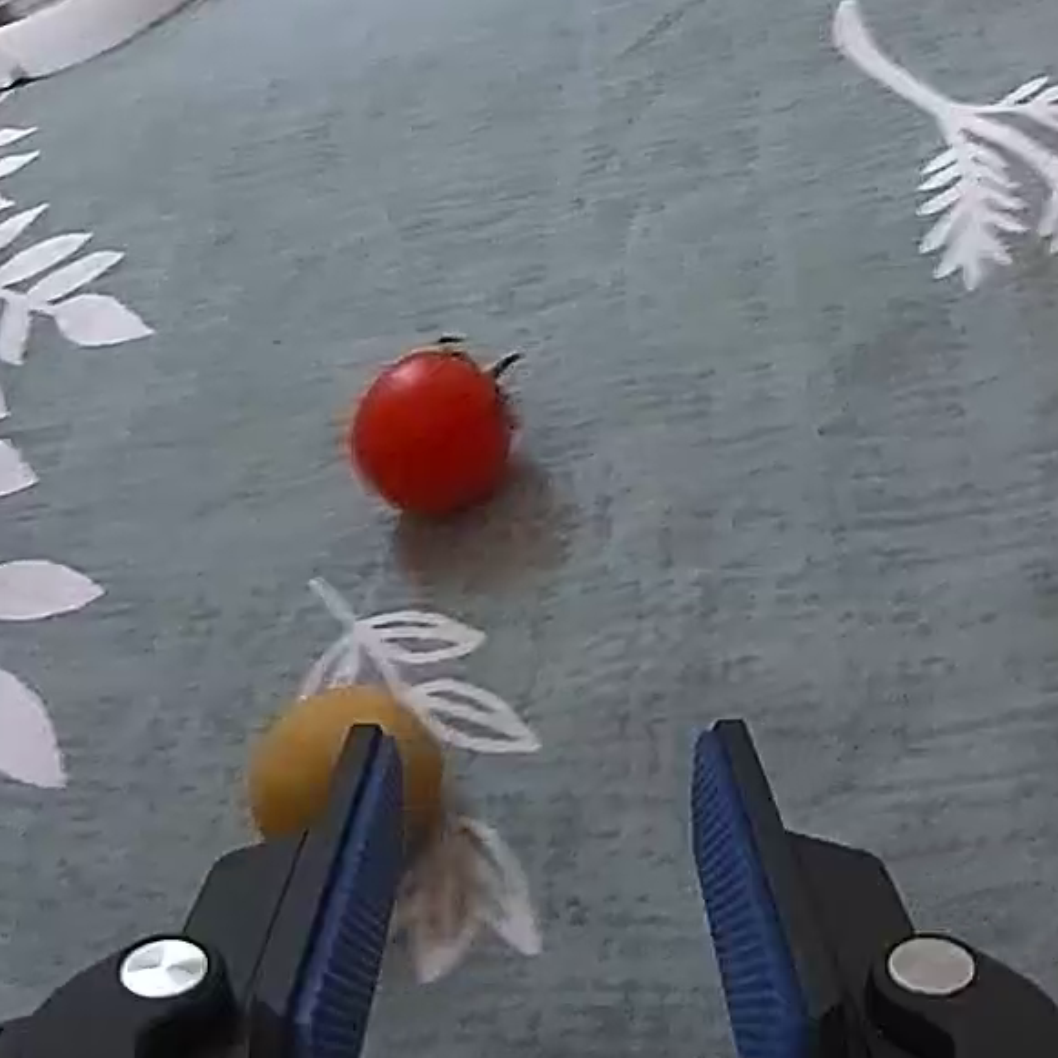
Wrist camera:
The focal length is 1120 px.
Is it true that the small yellow-brown fruit at x=299, y=751 is anywhere but the left half of the image?
no

If this photo were printed on thin paper, held up to a light and viewed from the back, on which side would the small yellow-brown fruit at x=299, y=751 be: right or left?
right

